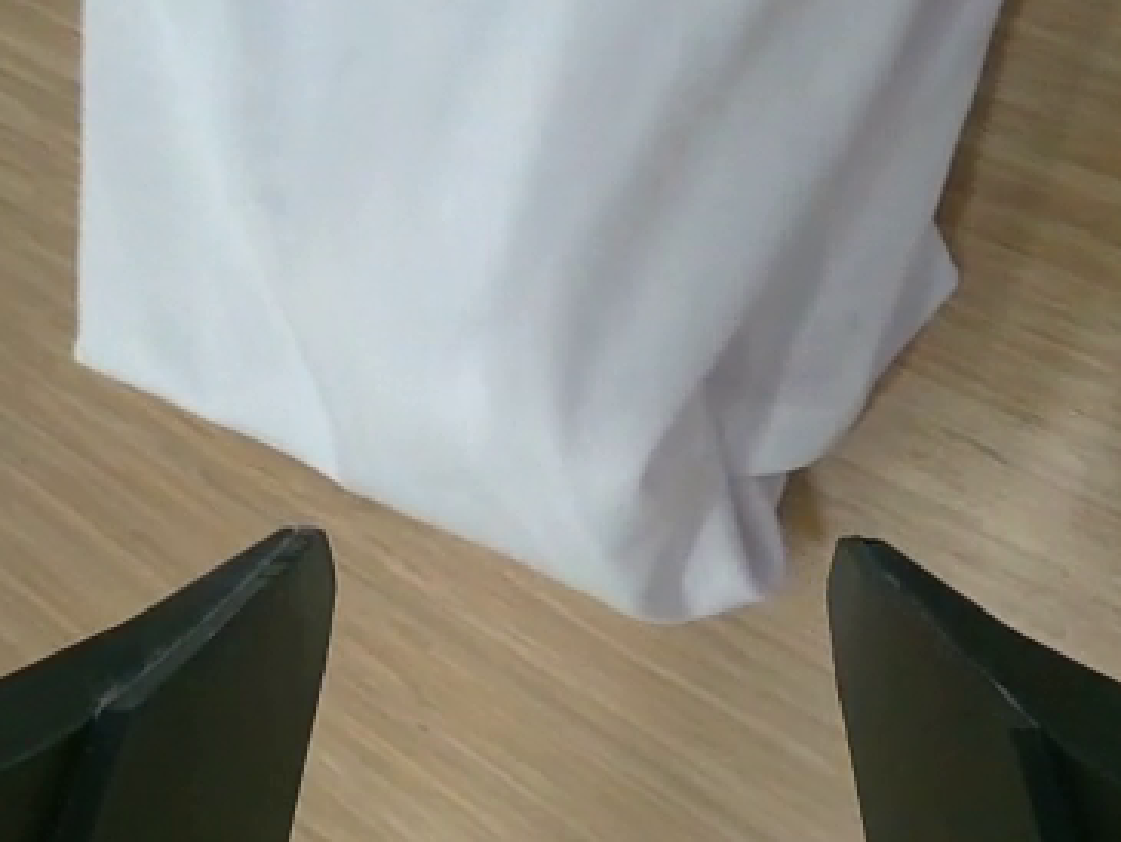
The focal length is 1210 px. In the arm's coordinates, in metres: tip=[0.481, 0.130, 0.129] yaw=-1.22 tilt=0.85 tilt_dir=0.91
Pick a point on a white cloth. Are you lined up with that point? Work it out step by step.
White cloth: pixel (539, 19)
Where the gripper would land if lowered straight down: (831, 440)
Error right in the image ≈ -0.034 m
Error up in the image ≈ 0.072 m
Image right, in the arm's axes = (cos(yaw), sin(yaw)) = (cos(-1.22), sin(-1.22)) = (0.344, -0.939)
Image up, in the arm's axes = (-sin(yaw), cos(yaw)) = (0.939, 0.344)
Move = error right · image right + error up · image up = -0.034 · (0.344, -0.939) + 0.072 · (0.939, 0.344) = (0.056, 0.057) m
Goal = tip + move = (0.481, 0.130) + (0.056, 0.057) = (0.537, 0.187) m
Distance to move = √(0.056² + 0.057²) = 0.080 m
Lined up (within 0.02 m)? 0.080 ≥ 0.02, so no
